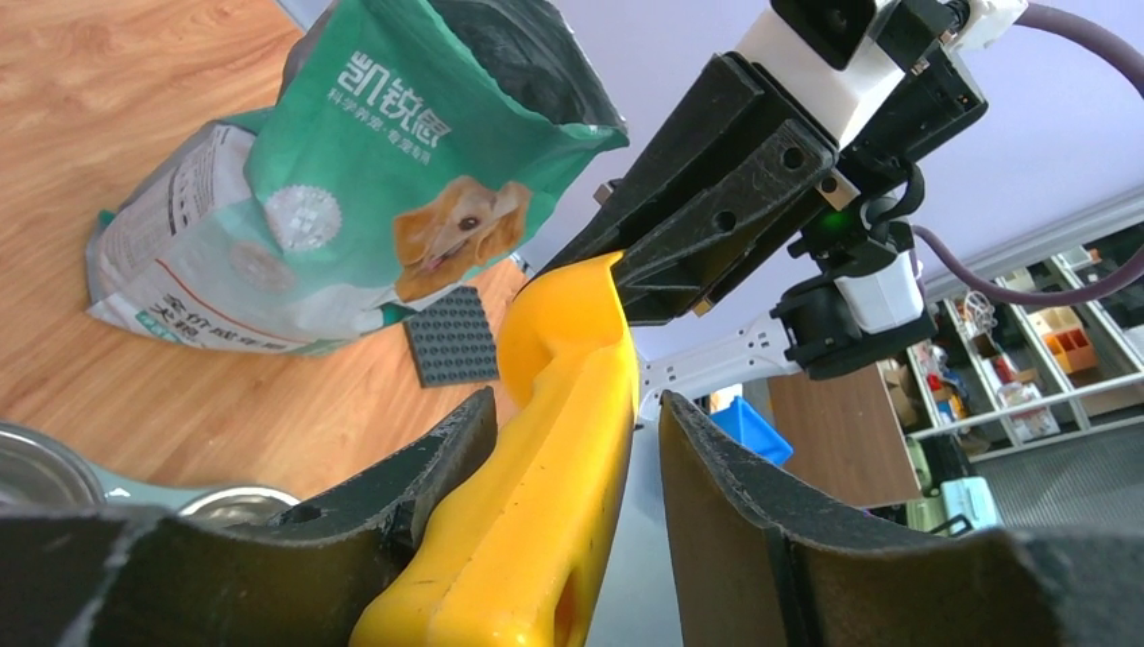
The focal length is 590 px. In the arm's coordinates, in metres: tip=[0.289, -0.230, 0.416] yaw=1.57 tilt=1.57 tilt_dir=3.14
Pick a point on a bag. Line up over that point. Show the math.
Bag: at (343, 198)
Where the gripper would land: (115, 629)
Error right in the picture ≈ -0.032 m (measured parallel to the ground, though from here the point appears right of the landing spot)
Error up in the picture ≈ 0.185 m
Picture right, in the arm's axes = (cos(yaw), sin(yaw)) = (cos(1.57), sin(1.57)) = (0.001, 1.000)
Picture up, in the arm's axes = (-sin(yaw), cos(yaw)) = (-1.000, 0.001)
Move = error right * picture right + error up * picture up = -0.032 * (0.001, 1.000) + 0.185 * (-1.000, 0.001) = (-0.185, -0.032) m
Goal = tip + move = (0.289, -0.230) + (-0.185, -0.032) = (0.104, -0.262) m
Distance to move = sqrt((-0.185)^2 + (-0.032)^2) = 0.188 m
Lined up already (within 0.02 m)? 0.188 >= 0.02, so no
